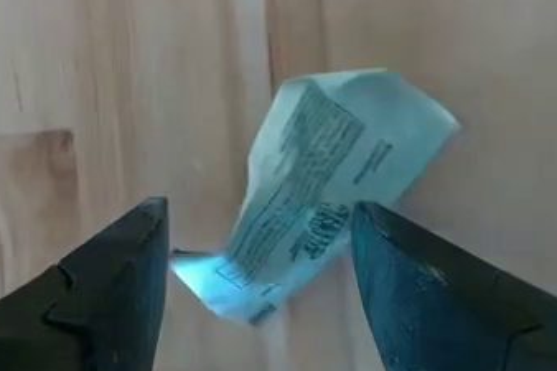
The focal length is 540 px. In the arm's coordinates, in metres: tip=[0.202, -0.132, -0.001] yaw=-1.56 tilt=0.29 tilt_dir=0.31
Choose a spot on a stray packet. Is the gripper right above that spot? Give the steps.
Stray packet: pixel (356, 131)
Where the gripper would land: (269, 227)
Offset right in the image ≈ 0.018 m
Offset up in the image ≈ 0.020 m
Image right, in the arm's axes = (cos(yaw), sin(yaw)) = (cos(-1.56), sin(-1.56)) = (0.011, -1.000)
Image up, in the arm's axes = (-sin(yaw), cos(yaw)) = (1.000, 0.011)
Move = offset right × image right + offset up × image up = 0.018 × (0.011, -1.000) + 0.020 × (1.000, 0.011) = (0.020, -0.018) m
Goal = tip + move = (0.202, -0.132) + (0.020, -0.018) = (0.222, -0.150) m
Length of the move = √(0.020² + (-0.018)²) = 0.027 m
Lined up (within 0.02 m)? 0.027 ≥ 0.02, so no
